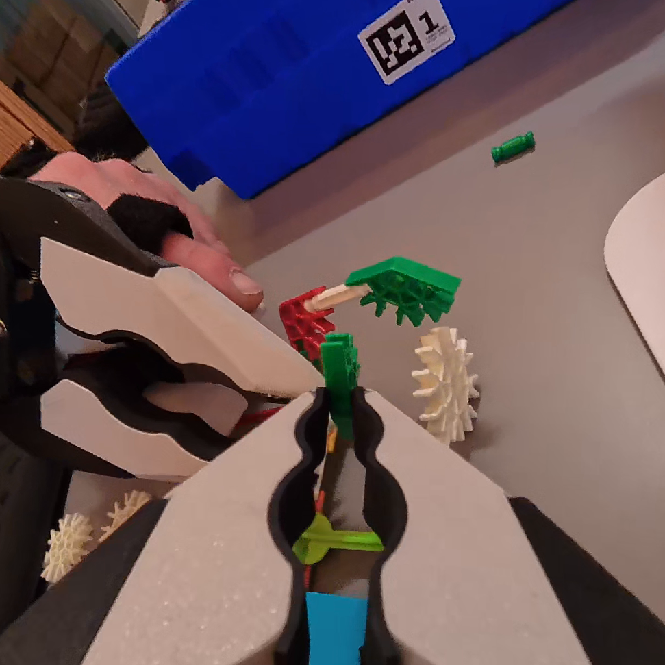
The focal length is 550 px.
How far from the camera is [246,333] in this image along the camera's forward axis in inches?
6.53

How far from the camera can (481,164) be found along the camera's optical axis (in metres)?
0.272

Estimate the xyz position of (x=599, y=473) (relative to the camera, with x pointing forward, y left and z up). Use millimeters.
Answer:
(157, -79, -43)

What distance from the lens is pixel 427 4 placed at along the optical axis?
0.300m

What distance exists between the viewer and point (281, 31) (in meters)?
0.305

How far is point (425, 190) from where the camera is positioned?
0.938 ft

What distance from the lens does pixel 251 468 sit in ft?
0.321

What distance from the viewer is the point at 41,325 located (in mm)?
197

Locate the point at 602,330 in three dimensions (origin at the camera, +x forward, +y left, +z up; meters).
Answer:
(0.185, -0.090, -0.002)

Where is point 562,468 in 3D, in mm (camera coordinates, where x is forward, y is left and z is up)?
(164, -71, -43)

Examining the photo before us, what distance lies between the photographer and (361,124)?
0.348 m

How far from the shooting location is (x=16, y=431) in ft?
0.663
